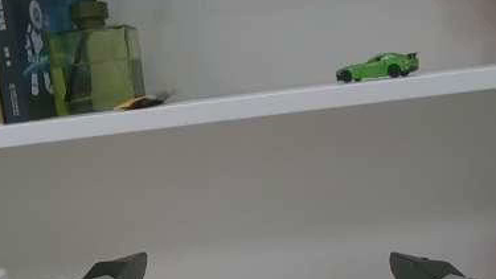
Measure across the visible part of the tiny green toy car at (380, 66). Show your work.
Real span ≈ 8.0 cm
Edge pixels: (336, 72), (418, 61)
Span in pixels = √((418 - 336)² + (72 - 61)²) = 83 px
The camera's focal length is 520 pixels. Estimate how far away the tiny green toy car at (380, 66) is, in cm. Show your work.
Distance = focal length · real span / span in pixels = 520 · 8.0 / 83 = 50.1 cm
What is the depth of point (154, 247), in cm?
70.7
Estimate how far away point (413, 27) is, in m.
0.681
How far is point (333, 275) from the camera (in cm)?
71.7
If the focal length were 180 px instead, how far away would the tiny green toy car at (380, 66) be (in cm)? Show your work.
Distance = focal length · real span / span in pixels = 180 · 8.0 / 83 = 17.3 cm
